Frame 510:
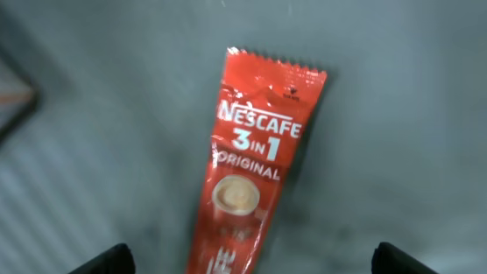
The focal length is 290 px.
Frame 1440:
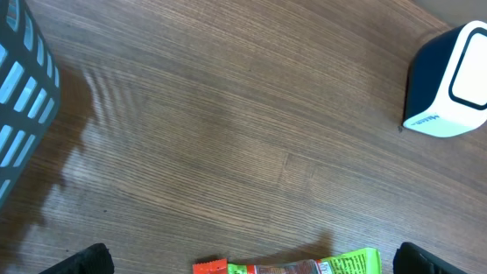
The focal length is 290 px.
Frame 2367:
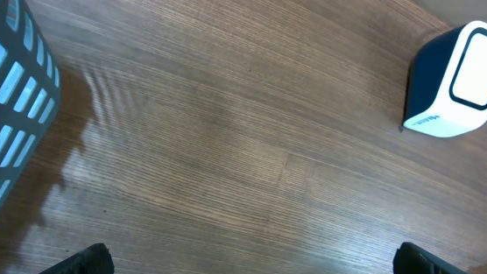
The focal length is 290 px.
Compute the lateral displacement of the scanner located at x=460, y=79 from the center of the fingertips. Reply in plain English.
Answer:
It's 24.1 cm right.
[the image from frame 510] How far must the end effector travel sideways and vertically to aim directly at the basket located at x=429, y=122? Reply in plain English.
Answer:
Roughly 7.5 cm right and 3.3 cm up.
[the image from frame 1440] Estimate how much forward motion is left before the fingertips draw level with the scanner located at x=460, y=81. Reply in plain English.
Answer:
Close to 26.7 cm.
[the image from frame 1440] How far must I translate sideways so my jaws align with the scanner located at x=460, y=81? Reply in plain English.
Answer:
Roughly 24.1 cm right for the scanner located at x=460, y=81.
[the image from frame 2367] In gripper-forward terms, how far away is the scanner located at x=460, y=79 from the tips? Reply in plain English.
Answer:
That'd be 26.7 cm.
